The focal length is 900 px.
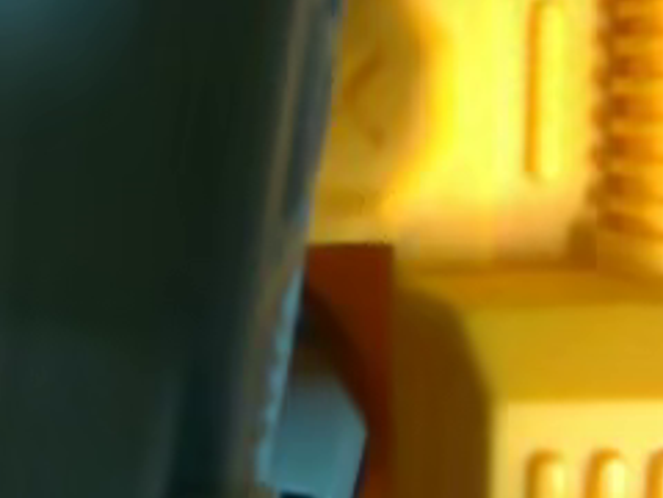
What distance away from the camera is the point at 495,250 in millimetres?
68

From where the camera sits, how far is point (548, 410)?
6.0cm

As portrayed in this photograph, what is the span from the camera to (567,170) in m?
0.067

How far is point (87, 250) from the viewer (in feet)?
0.149

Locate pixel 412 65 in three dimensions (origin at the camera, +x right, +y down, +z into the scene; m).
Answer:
(0.006, -0.013, 0.065)

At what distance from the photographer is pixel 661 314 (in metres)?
0.062

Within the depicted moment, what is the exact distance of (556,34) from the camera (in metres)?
0.066

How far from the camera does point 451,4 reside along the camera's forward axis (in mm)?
65

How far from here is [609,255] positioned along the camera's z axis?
2.65 inches

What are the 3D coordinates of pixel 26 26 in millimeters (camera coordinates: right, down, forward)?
(-14, -10, 43)

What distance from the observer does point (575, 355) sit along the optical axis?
61mm

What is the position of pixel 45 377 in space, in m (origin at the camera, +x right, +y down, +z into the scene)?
(-0.015, 0.007, 0.046)
